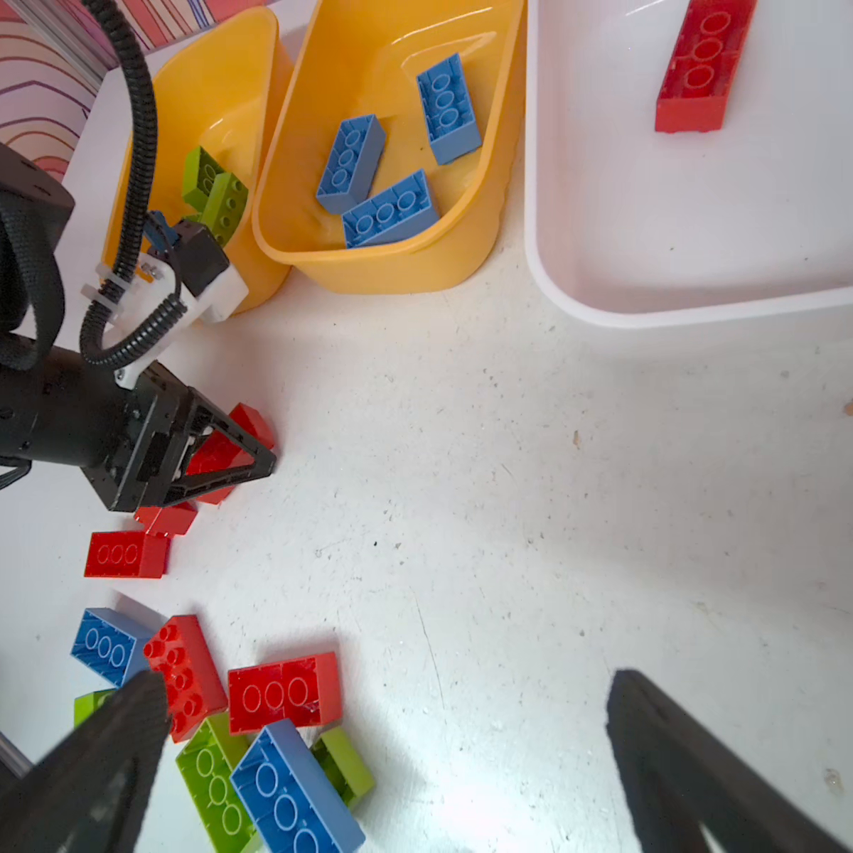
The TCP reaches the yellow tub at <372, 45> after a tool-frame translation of 0.2 cm left, 16.8 cm up and 41.3 cm forward.
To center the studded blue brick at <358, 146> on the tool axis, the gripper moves 1.3 cm left and 9.9 cm up.
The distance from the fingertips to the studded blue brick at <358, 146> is 35.5 cm.
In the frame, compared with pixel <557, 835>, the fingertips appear higher.
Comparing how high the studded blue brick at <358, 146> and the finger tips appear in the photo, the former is higher.
